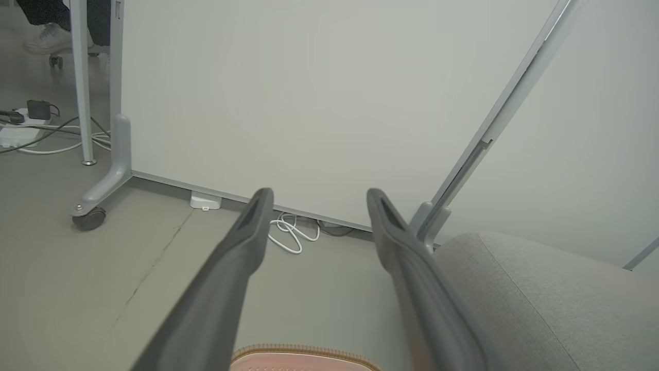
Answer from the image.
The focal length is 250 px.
Operator: Which is further off, the surface at (344, 67) or the surface at (158, 171)? Tell me briefly.
Robot: The surface at (158, 171) is more distant.
Operator: Which is further off, the surface at (193, 234) or the surface at (398, 190)? Tell me briefly.
Robot: The surface at (398, 190) is more distant.
Operator: Depth of the surface at (468, 163) from the viewer? Tell me briefly.
Robot: Estimated at 80.0 centimeters.
Operator: From where this photo was taken, how far away is the surface at (217, 155)? Tell me briefly.
Robot: Roughly 72.6 centimeters from the viewpoint.
